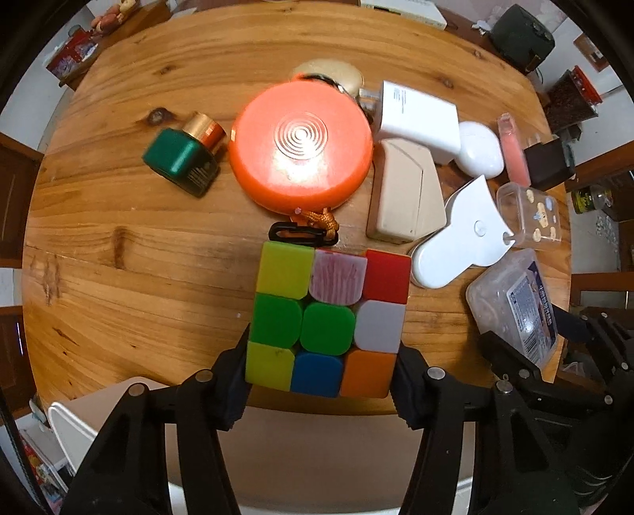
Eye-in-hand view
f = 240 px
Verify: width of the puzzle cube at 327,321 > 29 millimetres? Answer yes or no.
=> Yes.
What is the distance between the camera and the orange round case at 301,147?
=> 10.1 centimetres.
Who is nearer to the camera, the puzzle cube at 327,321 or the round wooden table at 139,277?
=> The puzzle cube.
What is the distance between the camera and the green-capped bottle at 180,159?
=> 10.5 centimetres.
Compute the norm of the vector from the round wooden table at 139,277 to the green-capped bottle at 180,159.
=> 8.8 centimetres.
